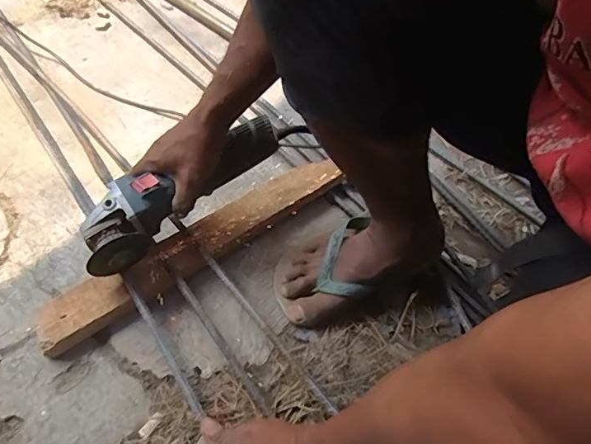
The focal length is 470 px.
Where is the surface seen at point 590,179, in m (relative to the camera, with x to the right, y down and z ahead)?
(0.168, -0.024, 0.274)

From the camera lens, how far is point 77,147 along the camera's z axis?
76.9 cm

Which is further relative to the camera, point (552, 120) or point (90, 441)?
point (90, 441)

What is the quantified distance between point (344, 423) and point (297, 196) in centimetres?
39.1

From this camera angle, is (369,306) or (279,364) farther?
(369,306)

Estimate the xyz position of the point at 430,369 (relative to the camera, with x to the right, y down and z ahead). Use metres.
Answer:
(0.086, 0.093, 0.306)

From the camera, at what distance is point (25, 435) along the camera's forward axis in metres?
0.494

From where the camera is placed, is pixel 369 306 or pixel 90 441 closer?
pixel 90 441

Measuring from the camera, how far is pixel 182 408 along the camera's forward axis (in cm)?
51.7

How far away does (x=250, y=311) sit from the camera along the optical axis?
586mm

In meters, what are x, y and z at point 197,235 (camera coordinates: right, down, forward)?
(-0.128, 0.018, 0.615)

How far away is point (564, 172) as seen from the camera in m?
0.294

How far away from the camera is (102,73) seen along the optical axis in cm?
91.1

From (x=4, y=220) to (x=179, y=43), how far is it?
0.547m

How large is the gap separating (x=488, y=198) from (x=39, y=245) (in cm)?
72.9

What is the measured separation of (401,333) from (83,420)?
0.403 m

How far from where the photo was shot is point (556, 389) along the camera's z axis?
8.60 inches

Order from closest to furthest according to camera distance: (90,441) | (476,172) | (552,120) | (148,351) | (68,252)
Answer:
(552,120)
(90,441)
(148,351)
(68,252)
(476,172)

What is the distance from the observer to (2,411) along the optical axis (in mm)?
508

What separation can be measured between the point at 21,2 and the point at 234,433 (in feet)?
3.479

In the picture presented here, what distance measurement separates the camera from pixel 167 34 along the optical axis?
1.030 m

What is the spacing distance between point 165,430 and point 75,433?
94 mm

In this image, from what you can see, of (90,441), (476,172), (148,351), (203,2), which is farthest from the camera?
(203,2)
